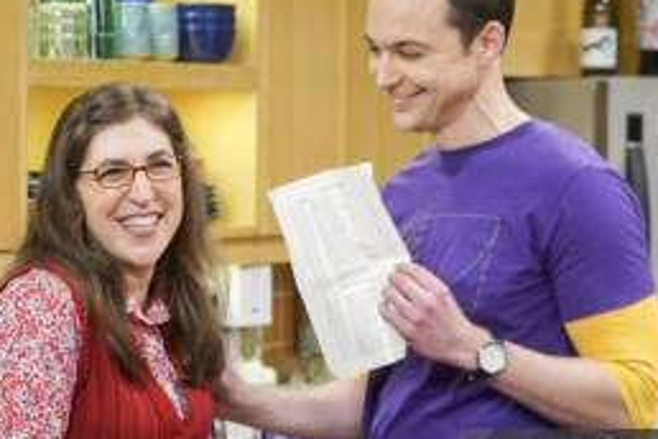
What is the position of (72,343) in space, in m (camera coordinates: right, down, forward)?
(-0.32, 0.15, 3.10)

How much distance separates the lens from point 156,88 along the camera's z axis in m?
4.49

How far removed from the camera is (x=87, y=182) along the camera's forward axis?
3.20 m

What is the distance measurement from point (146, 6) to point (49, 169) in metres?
1.25

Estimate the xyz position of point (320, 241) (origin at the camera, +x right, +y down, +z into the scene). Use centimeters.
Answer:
(-1, 3, 318)

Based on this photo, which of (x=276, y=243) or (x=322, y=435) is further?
(x=276, y=243)

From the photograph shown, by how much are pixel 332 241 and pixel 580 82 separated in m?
2.17

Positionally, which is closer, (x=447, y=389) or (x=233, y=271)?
(x=447, y=389)

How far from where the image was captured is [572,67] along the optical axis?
5519 mm

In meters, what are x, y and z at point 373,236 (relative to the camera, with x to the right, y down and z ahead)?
(0.06, 0.02, 3.16)

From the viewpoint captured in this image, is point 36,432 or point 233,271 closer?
point 36,432

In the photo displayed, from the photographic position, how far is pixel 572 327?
316 cm

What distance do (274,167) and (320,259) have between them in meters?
1.61

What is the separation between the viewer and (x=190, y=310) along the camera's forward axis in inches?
131

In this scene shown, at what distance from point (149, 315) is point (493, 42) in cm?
57

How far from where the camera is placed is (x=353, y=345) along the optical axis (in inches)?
125

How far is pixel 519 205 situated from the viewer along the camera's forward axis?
316cm

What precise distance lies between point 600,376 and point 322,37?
1.95 meters

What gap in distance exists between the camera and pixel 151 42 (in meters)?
4.47

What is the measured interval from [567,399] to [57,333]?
2.09 feet

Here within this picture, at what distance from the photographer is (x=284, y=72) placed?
4.81 m
